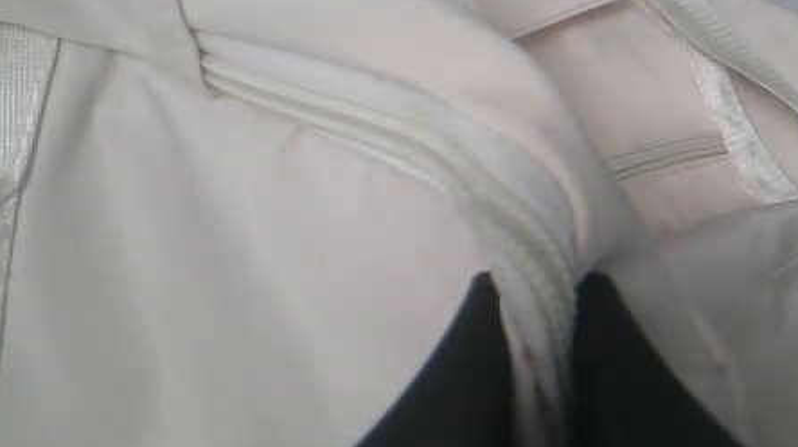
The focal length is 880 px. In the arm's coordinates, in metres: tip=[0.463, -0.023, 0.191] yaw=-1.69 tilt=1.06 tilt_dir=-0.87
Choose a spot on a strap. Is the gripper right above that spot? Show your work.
Strap: at (4, 61)
Spot straight below the gripper: (106, 362)
Offset right in the image ≈ -0.026 m
Offset up in the image ≈ 0.065 m
Image right, in the arm's axes = (cos(yaw), sin(yaw)) = (cos(-1.69), sin(-1.69)) = (-0.119, -0.993)
Image up, in the arm's axes = (-sin(yaw), cos(yaw)) = (0.993, -0.119)
Move = offset right * image right + offset up * image up = -0.026 * (-0.119, -0.993) + 0.065 * (0.993, -0.119) = (0.068, 0.018) m
New position = tip + move = (0.463, -0.023) + (0.068, 0.018) = (0.531, -0.005) m
Length of the move = sqrt(0.068^2 + 0.018^2) = 0.070 m
Lined up (within 0.02 m)? 0.070 >= 0.02, so no
